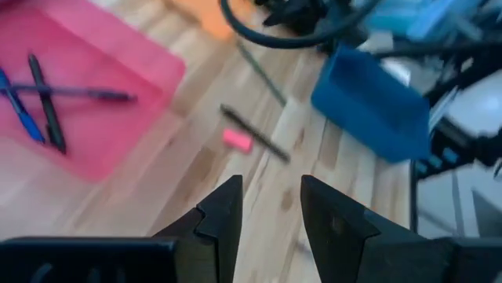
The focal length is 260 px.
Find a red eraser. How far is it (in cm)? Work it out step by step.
Location: (238, 140)
Edge pixels: (223, 133), (252, 146)
Size in pixels = √((252 − 223)² + (146 − 133)²) = 32 px
Actual size ≈ 5.0 cm
Depth = focal length × actual size / size in pixels = 260 × 5.0 / 32 = 40.6 cm
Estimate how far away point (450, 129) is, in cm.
68.5
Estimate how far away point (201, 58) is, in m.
0.451
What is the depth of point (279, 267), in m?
0.343
